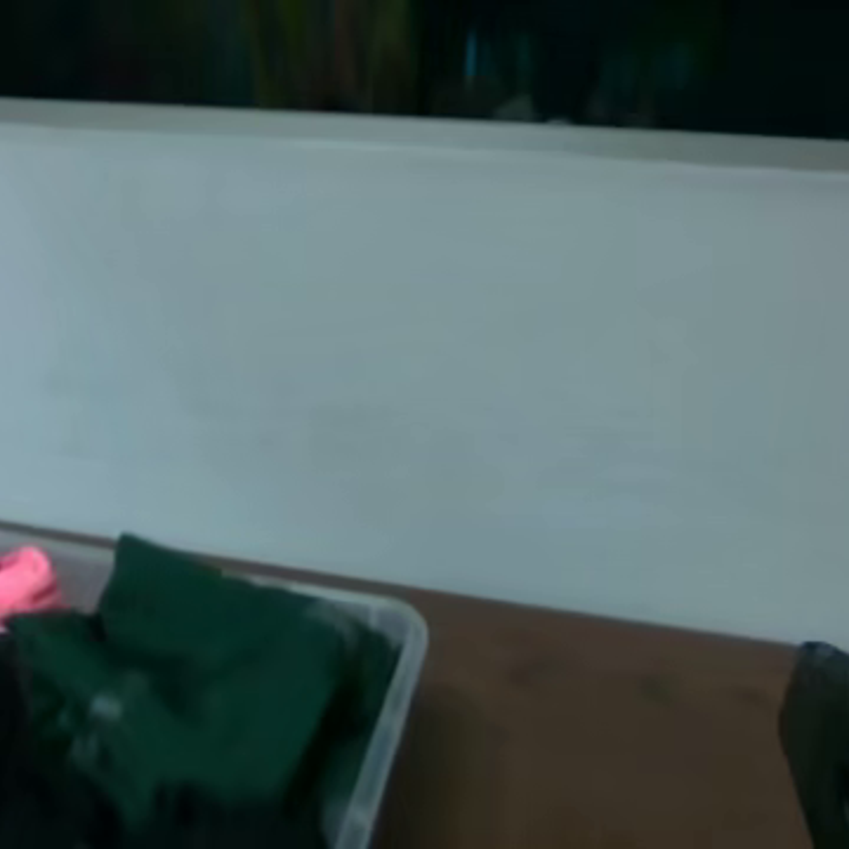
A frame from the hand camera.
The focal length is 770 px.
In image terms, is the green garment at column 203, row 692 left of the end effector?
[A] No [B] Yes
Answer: B
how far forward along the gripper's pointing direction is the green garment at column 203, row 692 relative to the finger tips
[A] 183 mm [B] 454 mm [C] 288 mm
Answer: A
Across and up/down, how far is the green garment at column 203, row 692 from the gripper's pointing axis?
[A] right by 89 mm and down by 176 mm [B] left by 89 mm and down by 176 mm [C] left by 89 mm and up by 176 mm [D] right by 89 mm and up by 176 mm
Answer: B
